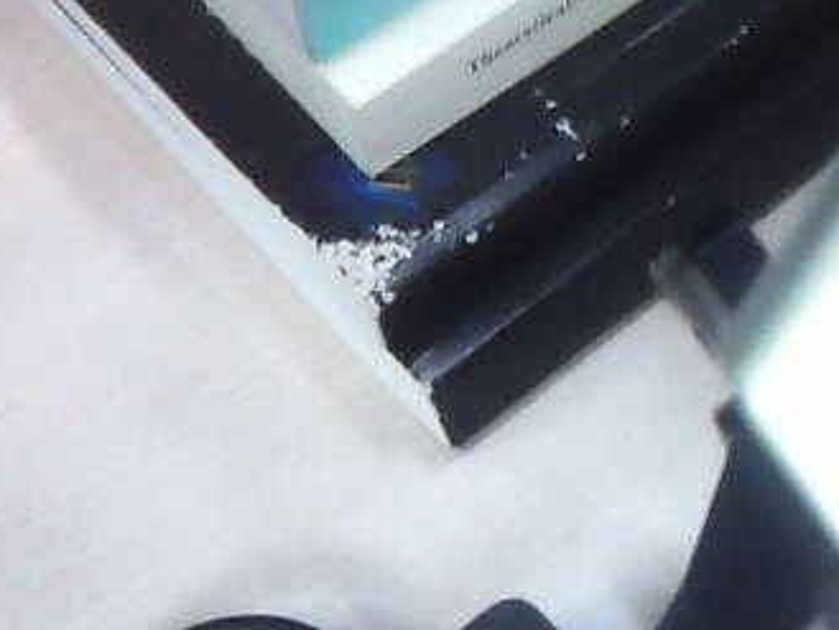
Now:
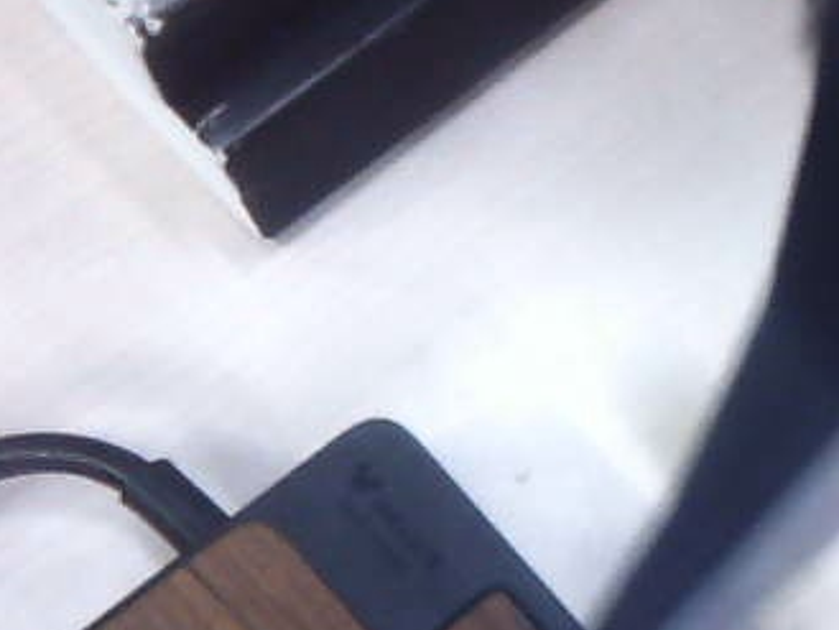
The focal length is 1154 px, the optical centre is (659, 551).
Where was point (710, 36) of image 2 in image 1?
hidden
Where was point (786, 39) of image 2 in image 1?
out of view
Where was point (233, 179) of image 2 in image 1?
[434, 404]
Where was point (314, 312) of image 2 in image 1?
[485, 511]
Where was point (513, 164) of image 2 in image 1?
[653, 390]
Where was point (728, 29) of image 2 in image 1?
hidden
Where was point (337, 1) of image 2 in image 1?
[517, 269]
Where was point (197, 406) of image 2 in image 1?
[386, 587]
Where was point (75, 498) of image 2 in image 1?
out of view
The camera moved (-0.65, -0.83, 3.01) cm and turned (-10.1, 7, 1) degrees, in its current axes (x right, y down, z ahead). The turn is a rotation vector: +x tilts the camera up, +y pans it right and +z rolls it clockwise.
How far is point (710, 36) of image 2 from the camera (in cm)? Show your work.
Match in image 1: hidden, so can't triangulate
Depth by eye ≈ 23.7 cm
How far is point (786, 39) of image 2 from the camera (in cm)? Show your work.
Match in image 1: out of view, so can't triangulate
Depth by eye ≈ 23.8 cm
